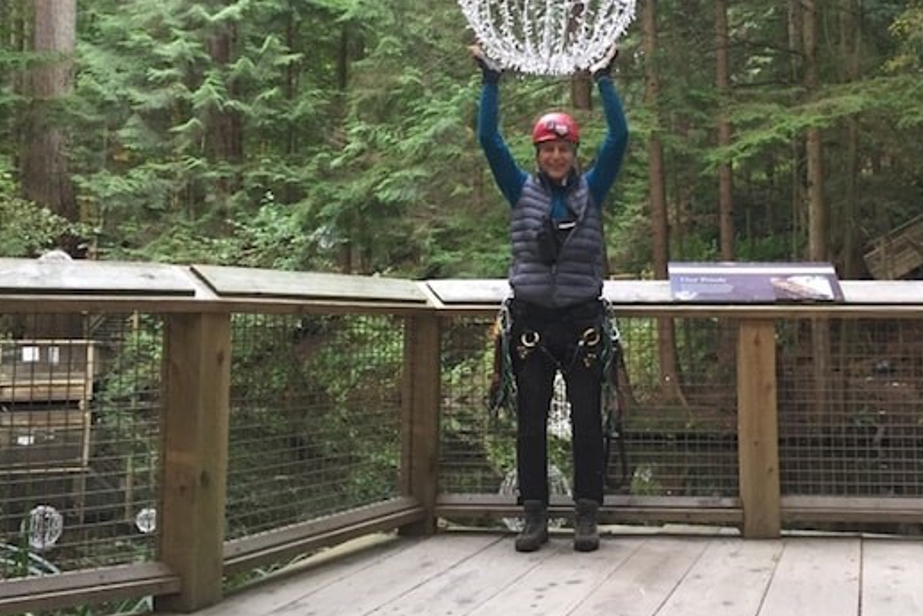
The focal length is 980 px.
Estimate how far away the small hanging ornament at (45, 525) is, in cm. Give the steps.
Opposite edges: (44, 504), (44, 551)
Actual size ≈ 14.6 cm
Size in pixels = 551 - 504 = 47 px
Depth = focal length * actual size / size in pixels = 980 * 14.6 / 47 = 304.4 cm
